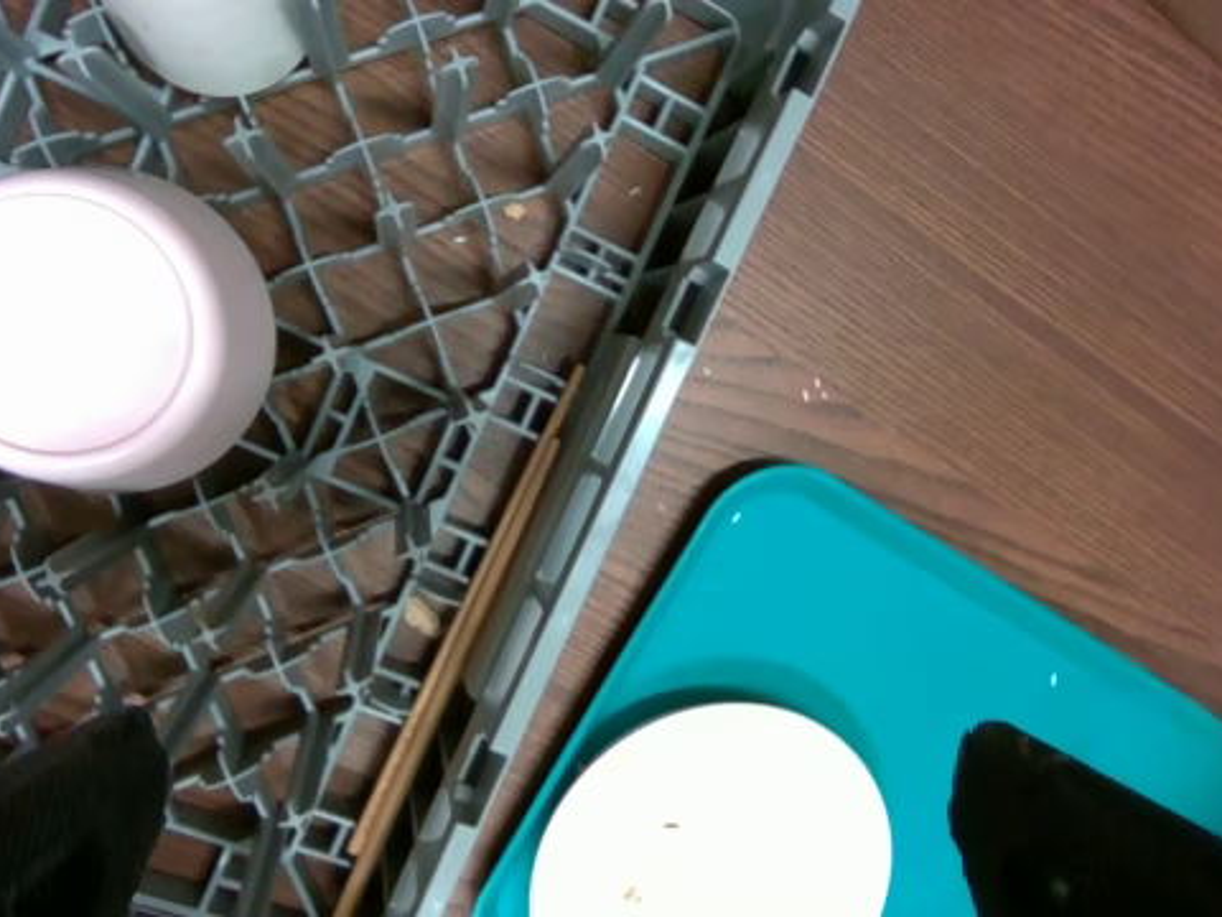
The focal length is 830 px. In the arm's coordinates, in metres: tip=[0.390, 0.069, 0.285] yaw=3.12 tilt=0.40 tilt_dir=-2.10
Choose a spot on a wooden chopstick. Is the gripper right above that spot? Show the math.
Wooden chopstick: at (472, 635)
Spot straight below the gripper: (433, 470)
Error right in the picture: about 0.017 m
Error up in the picture: about -0.076 m
Picture right, in the arm's axes = (cos(yaw), sin(yaw)) = (cos(3.12), sin(3.12)) = (-1.000, 0.022)
Picture up, in the arm's axes = (-sin(yaw), cos(yaw)) = (-0.022, -1.000)
Move = error right * picture right + error up * picture up = 0.017 * (-1.000, 0.022) + (-0.076) * (-0.022, -1.000) = (-0.015, 0.076) m
Goal = tip + move = (0.390, 0.069) + (-0.015, 0.076) = (0.375, 0.145) m
Distance to move = sqrt((-0.015)^2 + 0.076^2) = 0.077 m
Lined up (within 0.02 m)? 0.077 >= 0.02, so no
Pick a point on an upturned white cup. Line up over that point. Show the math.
Upturned white cup: at (80, 324)
Spot straight below the gripper: (433, 470)
Error right in the picture: about -0.114 m
Error up in the picture: about 0.057 m
Picture right, in the arm's axes = (cos(yaw), sin(yaw)) = (cos(3.12), sin(3.12)) = (-1.000, 0.022)
Picture up, in the arm's axes = (-sin(yaw), cos(yaw)) = (-0.022, -1.000)
Move = error right * picture right + error up * picture up = -0.114 * (-1.000, 0.022) + 0.057 * (-0.022, -1.000) = (0.113, -0.060) m
Goal = tip + move = (0.390, 0.069) + (0.113, -0.060) = (0.503, 0.009) m
Distance to move = sqrt(0.113^2 + (-0.060)^2) = 0.128 m
Lined up already (within 0.02 m)? 0.128 >= 0.02, so no
